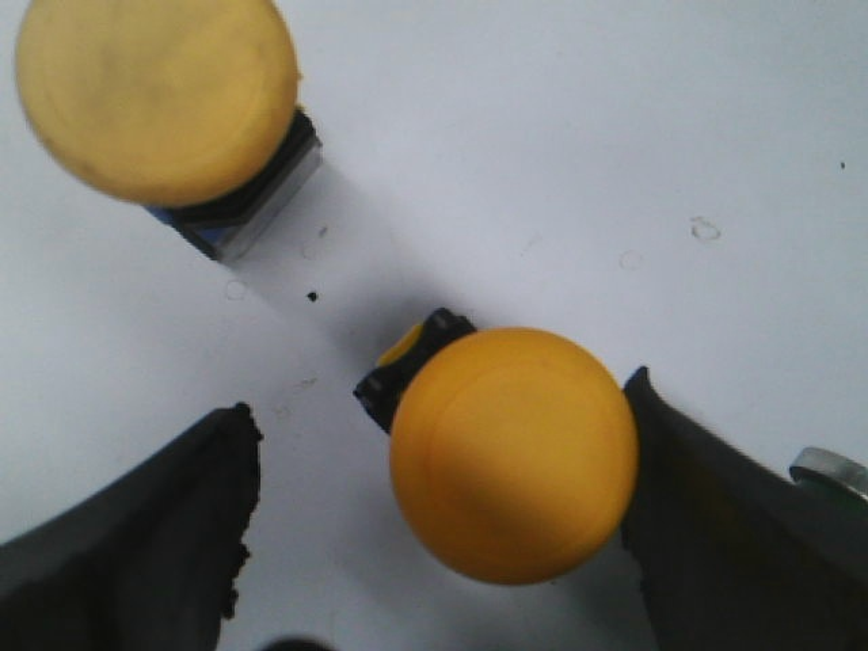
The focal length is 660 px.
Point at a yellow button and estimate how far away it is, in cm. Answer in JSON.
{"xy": [517, 446], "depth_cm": 9.8}
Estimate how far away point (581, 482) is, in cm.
9.9
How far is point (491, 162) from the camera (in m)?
0.178
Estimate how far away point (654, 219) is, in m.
0.185
